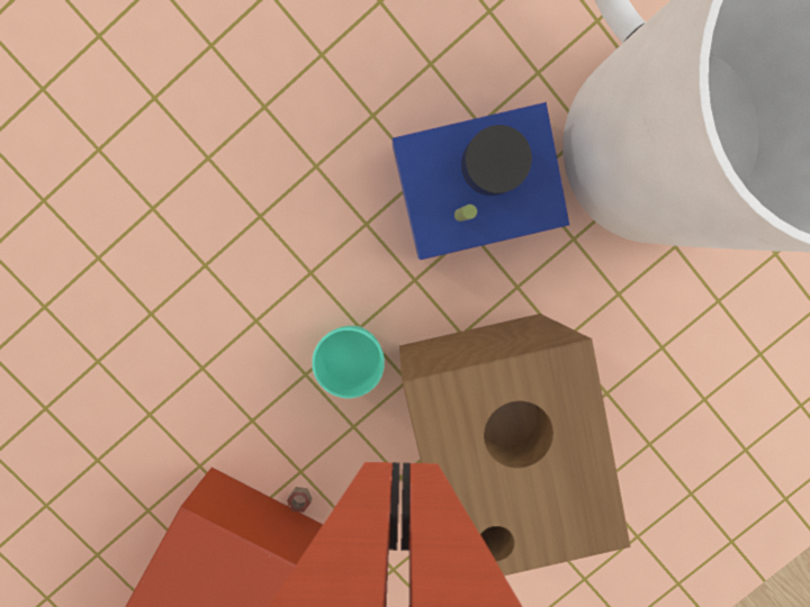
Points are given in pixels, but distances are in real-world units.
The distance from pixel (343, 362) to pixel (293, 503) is 71 millimetres.
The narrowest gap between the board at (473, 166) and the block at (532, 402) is 37 millimetres.
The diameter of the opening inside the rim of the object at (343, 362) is 28 millimetres.
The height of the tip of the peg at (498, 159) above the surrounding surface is 14 millimetres.
